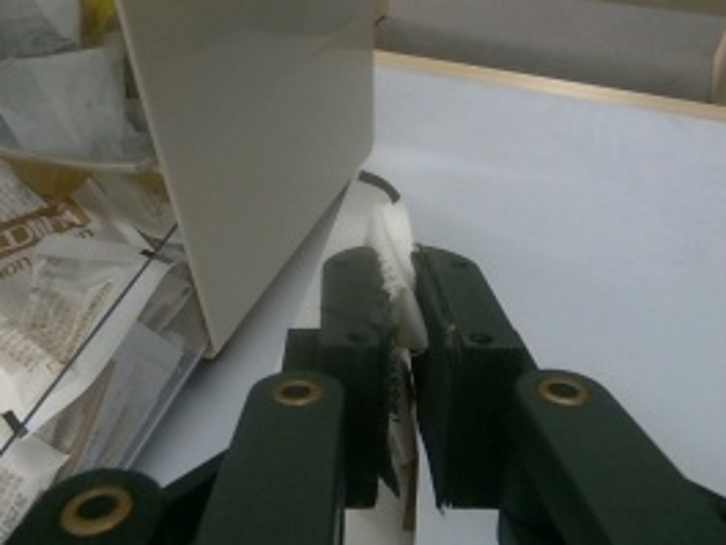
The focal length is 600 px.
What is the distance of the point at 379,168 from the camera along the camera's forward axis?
343mm

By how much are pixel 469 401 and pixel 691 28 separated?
2322mm

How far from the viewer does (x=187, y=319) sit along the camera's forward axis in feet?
0.67

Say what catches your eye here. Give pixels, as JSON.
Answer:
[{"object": "sachet", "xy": [390, 247]}]

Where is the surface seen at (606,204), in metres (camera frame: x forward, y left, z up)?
(0.319, -0.129, 0.036)

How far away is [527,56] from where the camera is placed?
184.2cm

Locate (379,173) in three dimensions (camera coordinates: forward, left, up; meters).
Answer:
(0.339, -0.009, 0.056)

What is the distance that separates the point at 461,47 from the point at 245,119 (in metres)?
1.85

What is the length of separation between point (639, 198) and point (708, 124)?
100mm

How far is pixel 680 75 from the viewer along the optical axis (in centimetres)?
174.1

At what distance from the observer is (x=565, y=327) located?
0.849 ft

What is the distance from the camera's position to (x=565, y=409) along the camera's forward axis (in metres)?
0.07

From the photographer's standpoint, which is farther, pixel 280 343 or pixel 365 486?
pixel 280 343

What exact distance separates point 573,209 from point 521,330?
0.09m

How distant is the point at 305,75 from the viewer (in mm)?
226

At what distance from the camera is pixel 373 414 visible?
78 mm

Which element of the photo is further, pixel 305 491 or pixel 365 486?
pixel 365 486

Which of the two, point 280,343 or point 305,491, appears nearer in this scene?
point 305,491
